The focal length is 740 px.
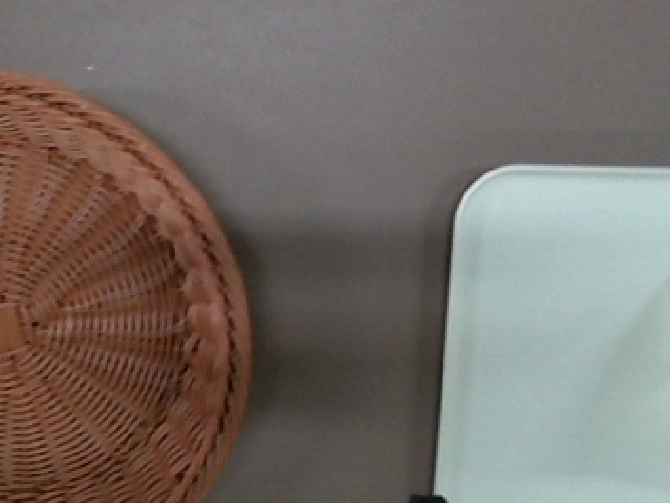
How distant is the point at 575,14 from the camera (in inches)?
16.75

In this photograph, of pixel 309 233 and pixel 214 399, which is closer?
pixel 214 399

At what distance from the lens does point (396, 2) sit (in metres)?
0.417

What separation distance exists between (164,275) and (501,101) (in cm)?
21.5

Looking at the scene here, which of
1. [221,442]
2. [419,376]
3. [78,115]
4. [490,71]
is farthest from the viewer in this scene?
[419,376]

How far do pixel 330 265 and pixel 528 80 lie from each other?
6.00 inches

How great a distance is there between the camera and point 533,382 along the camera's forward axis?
18.20 inches

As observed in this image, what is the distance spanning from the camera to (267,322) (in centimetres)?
44.5

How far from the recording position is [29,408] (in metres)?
0.429

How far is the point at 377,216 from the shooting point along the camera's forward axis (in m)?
0.438

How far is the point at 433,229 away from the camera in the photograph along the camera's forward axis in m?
0.442

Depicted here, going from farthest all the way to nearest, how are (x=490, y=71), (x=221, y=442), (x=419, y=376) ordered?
(x=419, y=376) → (x=490, y=71) → (x=221, y=442)

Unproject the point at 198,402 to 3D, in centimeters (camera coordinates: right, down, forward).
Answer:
(-7.8, 8.7, 41.4)

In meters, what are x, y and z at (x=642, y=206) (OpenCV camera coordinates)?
(0.175, -0.025, 0.447)

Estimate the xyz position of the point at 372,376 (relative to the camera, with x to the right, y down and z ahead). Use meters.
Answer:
(0.022, 0.076, 0.456)

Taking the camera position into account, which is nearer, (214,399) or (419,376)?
(214,399)

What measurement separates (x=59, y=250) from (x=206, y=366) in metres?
0.108

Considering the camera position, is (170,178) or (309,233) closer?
(170,178)

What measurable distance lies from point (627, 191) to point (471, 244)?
0.093 m

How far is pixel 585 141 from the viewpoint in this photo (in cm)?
43.9

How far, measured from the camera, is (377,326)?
451 millimetres

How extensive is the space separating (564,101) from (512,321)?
5.09 inches

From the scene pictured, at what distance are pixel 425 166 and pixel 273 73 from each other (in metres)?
0.102
